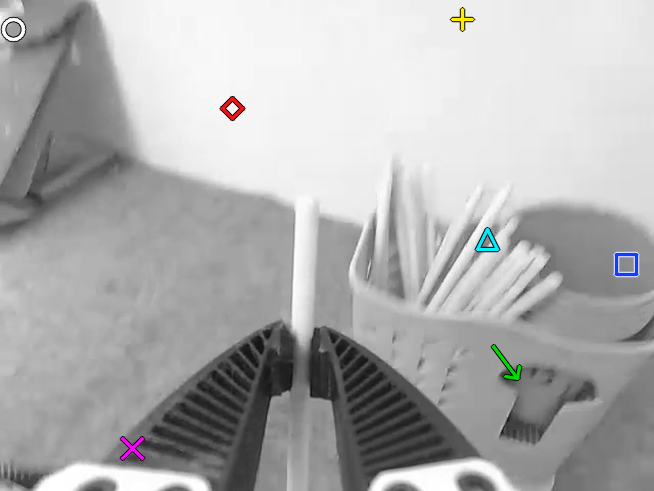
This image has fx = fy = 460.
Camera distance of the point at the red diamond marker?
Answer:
49.1 cm
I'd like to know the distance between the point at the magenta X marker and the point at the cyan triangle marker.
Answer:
20.4 cm
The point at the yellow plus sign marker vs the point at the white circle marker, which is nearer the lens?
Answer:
the point at the yellow plus sign marker
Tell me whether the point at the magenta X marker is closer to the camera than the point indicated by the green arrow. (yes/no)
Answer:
yes
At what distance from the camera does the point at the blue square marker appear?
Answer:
23.5 cm
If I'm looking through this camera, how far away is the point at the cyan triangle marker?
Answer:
24.3 cm
